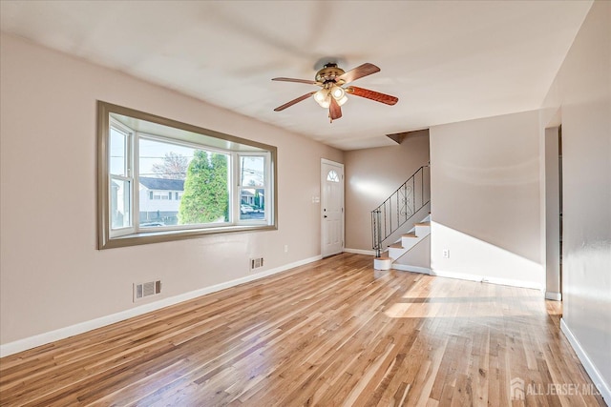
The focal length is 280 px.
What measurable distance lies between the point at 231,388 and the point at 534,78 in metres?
4.00

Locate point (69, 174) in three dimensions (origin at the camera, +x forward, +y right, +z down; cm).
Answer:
(251, -214, -26)

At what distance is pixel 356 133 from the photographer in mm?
5184

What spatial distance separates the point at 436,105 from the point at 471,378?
3.17 meters

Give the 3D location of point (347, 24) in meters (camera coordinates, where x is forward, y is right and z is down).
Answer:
(2.05, 0.31, -1.33)

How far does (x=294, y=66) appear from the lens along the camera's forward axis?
8.69 feet

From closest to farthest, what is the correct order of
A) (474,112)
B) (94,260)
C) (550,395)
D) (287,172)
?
(550,395) < (94,260) < (474,112) < (287,172)

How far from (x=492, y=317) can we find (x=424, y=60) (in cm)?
269

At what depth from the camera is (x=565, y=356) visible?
214cm

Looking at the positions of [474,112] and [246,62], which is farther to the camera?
[474,112]

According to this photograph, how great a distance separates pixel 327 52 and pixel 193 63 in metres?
1.28

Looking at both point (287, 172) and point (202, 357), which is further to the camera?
point (287, 172)

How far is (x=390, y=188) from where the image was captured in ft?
20.1

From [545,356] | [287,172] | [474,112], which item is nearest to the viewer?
[545,356]

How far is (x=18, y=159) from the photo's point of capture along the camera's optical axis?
2242 millimetres

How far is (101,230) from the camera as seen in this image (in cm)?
268

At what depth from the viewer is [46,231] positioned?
2373mm

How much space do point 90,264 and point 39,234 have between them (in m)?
0.47

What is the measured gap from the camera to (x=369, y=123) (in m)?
4.51

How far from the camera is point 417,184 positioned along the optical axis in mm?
5852

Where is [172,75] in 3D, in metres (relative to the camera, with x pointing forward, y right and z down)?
(2.89, -1.39, -1.34)

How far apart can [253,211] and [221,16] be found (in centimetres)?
319

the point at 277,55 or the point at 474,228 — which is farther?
the point at 474,228
